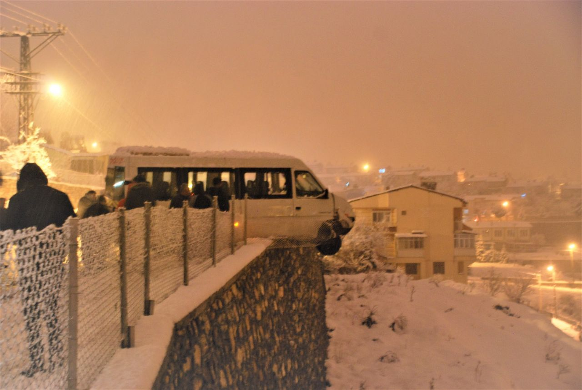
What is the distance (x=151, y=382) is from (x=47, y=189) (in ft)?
6.27

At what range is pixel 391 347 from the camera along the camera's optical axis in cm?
1312

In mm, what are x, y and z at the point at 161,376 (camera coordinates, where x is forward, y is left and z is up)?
(3457, 879, -1225)

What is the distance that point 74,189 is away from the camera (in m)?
32.2

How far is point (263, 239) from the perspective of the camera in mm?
11883

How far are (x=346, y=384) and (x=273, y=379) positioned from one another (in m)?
4.01

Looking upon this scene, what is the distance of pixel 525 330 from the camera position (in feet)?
57.5

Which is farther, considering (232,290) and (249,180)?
(249,180)

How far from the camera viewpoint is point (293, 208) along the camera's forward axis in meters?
13.5

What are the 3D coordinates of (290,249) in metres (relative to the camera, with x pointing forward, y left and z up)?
(11.68, 0.01, -1.25)

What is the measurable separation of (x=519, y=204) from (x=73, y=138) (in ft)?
151

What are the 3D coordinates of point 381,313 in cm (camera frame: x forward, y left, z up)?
(1520, -270, -352)

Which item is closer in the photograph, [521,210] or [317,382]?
[317,382]

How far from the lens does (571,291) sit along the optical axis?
1639 inches

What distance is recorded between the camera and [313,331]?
11586 mm

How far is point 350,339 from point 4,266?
12242 mm

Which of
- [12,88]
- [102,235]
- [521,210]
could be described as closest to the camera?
[102,235]

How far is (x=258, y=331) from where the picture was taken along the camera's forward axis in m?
6.96

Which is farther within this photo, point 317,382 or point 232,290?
point 317,382

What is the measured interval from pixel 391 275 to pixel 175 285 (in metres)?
15.0

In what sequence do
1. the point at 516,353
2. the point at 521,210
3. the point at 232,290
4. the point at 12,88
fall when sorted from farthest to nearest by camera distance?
the point at 521,210 → the point at 12,88 → the point at 516,353 → the point at 232,290

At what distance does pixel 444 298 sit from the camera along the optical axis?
18.3 metres

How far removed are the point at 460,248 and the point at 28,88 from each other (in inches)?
1096
